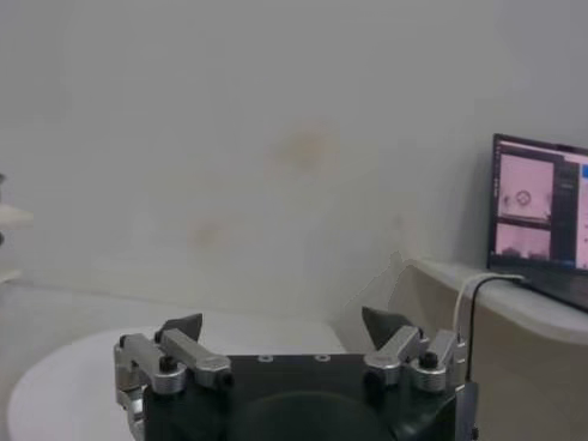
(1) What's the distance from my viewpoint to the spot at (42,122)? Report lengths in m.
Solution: Close to 0.669 m.
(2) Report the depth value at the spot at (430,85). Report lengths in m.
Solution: 0.780 m, roughly.
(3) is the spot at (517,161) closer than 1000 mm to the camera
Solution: yes
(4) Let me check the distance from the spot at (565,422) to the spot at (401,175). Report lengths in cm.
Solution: Looks like 59.7 cm.
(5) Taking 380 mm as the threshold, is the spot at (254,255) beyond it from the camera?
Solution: yes
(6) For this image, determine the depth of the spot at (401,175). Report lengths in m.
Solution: Around 0.789 m.
